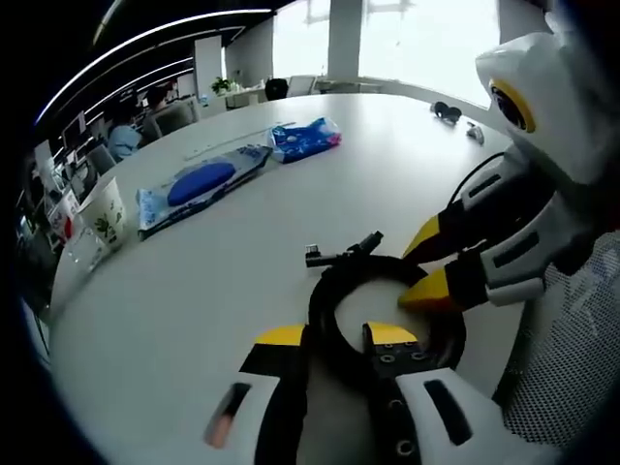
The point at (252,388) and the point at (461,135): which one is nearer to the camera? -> the point at (252,388)
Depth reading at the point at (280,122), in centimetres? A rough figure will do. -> 49 cm
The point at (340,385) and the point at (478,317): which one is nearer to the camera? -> the point at (340,385)
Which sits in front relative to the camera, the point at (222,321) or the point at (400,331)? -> the point at (400,331)
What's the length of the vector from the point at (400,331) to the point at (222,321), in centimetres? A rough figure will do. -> 12 cm
